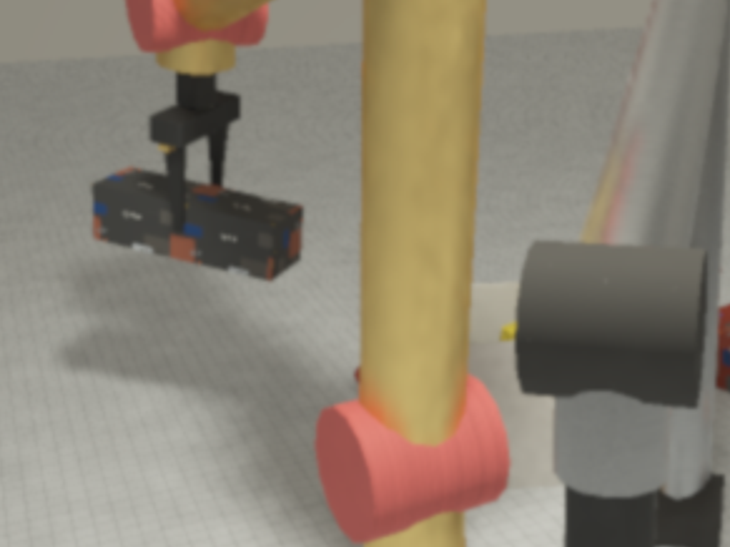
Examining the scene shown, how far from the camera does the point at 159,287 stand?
1.980 m

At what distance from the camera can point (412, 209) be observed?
2.527 feet

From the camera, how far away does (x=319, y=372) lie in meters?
1.574

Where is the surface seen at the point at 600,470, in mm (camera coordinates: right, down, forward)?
(101, 85, 479)

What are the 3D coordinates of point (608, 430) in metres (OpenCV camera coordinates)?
(0.103, 0.067, 0.472)

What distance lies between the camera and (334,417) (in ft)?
2.858

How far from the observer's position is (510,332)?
50.58 inches

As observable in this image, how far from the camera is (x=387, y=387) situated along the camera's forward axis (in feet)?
2.730

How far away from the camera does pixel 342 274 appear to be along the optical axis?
199.5cm

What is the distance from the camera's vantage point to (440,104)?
2.431 ft

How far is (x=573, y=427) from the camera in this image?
48.3cm
